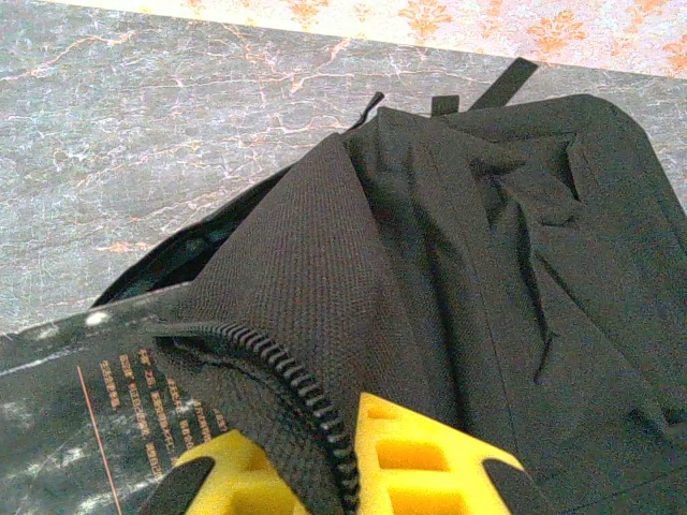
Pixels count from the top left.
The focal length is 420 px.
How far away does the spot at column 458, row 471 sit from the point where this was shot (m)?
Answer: 0.060 metres
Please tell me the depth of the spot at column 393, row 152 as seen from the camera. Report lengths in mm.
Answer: 296 millimetres
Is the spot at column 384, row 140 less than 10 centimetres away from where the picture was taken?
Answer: no
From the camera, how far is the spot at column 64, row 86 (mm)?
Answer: 492 millimetres
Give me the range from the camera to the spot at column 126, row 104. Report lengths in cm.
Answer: 47.9 centimetres
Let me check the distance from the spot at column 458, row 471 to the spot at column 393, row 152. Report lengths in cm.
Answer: 25.7 centimetres
